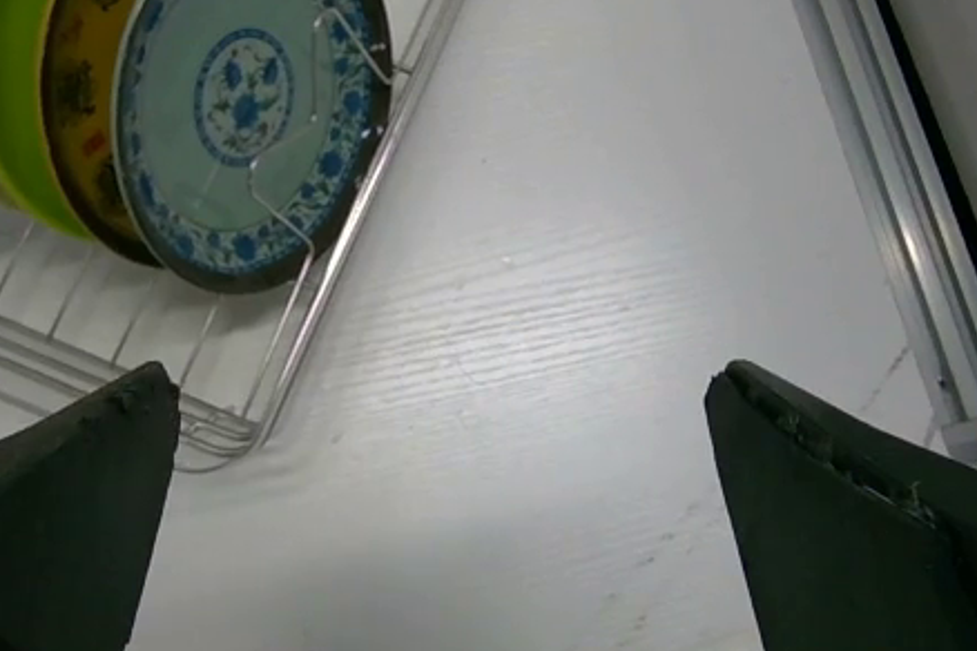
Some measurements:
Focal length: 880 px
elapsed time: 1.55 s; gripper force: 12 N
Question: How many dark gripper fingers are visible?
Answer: Two fingers

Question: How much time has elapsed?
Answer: The elapsed time is 1.55 s.

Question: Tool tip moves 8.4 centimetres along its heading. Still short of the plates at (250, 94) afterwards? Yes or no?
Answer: yes

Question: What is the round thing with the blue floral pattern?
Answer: It is a decorated plate.

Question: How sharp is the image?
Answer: Slightly soft and grainy

